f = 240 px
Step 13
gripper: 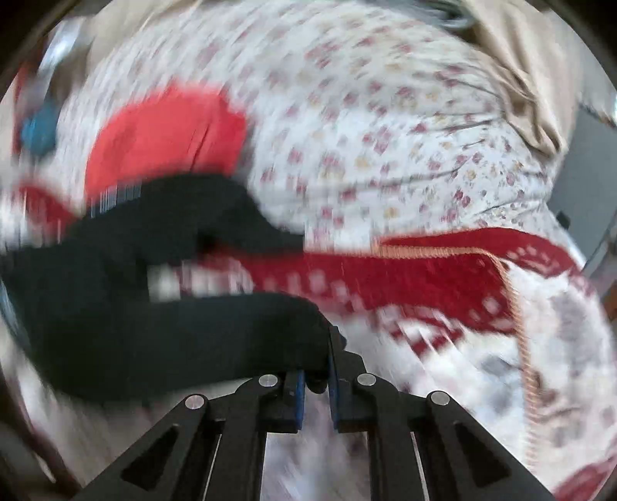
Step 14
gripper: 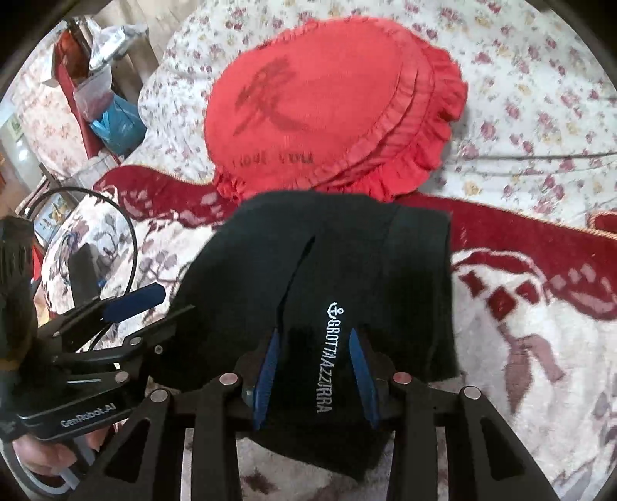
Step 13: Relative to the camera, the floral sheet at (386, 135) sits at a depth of 38.3 cm.
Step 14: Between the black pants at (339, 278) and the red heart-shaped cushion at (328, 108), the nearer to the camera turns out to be the black pants.
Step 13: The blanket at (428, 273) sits 30.8 cm from the camera.
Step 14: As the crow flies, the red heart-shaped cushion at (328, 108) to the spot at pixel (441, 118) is 13.8 cm.
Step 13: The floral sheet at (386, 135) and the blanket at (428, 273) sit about 27.5 cm from each other.
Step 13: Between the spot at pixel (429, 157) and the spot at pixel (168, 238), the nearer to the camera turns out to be the spot at pixel (168, 238).
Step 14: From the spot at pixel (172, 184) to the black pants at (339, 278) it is 50.0 cm.
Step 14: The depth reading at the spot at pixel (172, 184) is 45.2 cm.
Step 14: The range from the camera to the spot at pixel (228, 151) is 30.3 cm.
